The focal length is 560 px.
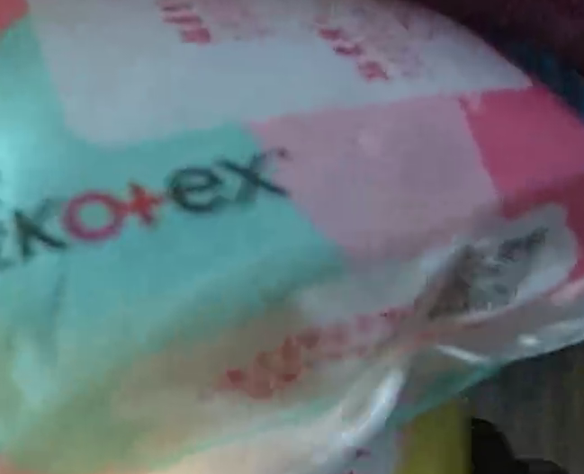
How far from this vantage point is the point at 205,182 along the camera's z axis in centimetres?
4.9

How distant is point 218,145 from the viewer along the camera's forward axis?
0.166 ft

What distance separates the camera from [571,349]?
0.129 metres

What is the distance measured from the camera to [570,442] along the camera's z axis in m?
0.118

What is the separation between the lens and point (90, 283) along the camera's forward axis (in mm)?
47

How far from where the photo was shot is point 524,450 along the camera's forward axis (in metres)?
0.117

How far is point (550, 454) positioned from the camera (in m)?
0.117

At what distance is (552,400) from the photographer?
12.3 centimetres

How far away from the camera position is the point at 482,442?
0.304ft
